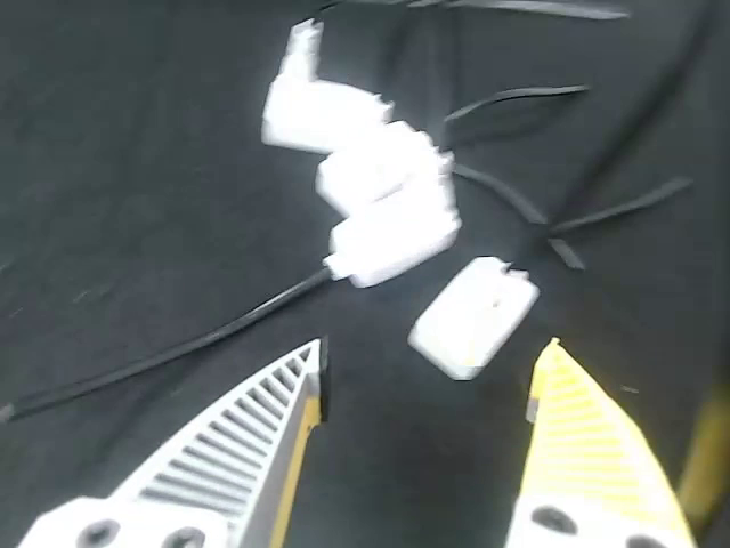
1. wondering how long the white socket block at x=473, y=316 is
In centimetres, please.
5.3
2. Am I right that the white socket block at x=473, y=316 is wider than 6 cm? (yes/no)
No
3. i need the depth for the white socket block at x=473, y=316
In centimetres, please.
20.3
